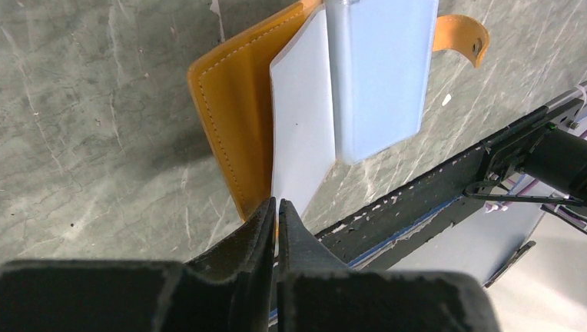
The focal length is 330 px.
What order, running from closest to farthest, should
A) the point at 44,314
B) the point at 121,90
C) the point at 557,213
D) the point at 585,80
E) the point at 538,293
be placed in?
the point at 44,314, the point at 121,90, the point at 585,80, the point at 557,213, the point at 538,293

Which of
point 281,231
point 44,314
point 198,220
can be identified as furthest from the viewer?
point 198,220

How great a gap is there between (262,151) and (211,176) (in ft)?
0.154

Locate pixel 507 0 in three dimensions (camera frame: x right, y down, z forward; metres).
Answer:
(0.151, -0.117, 0.233)

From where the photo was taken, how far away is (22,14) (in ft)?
0.322

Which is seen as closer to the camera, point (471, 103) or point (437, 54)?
point (437, 54)

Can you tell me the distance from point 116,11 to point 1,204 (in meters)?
0.083

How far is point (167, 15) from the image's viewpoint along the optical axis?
0.120 m

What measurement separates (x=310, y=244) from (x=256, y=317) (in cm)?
2.4

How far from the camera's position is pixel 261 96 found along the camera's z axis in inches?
4.91

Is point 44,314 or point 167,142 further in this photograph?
point 167,142

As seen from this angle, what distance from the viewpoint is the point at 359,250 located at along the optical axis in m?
0.312

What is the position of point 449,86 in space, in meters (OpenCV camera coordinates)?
(0.118, -0.060, 0.250)

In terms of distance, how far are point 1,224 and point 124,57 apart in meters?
0.081

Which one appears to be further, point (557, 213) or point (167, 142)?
point (557, 213)

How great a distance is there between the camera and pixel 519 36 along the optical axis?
0.884 feet

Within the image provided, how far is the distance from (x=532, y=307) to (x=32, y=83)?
3.901 feet

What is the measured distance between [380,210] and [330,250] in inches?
2.24

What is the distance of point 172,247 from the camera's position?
18.1 cm

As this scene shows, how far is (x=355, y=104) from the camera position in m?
0.173

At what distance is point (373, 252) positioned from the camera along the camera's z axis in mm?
321

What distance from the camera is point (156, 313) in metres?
0.031

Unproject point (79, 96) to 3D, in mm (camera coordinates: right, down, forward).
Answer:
(-77, -25, 118)
